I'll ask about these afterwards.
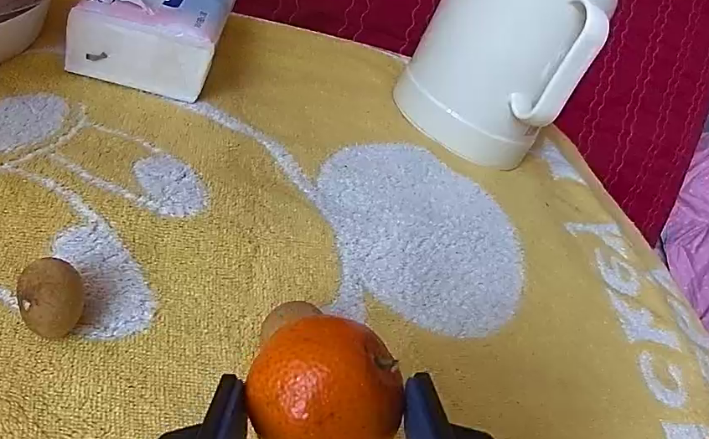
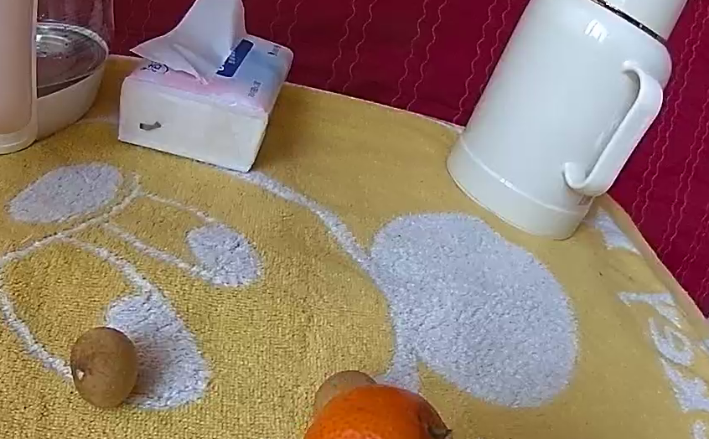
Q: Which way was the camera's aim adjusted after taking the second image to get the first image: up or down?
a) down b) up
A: a
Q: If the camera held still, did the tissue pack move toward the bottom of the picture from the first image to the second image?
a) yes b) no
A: a
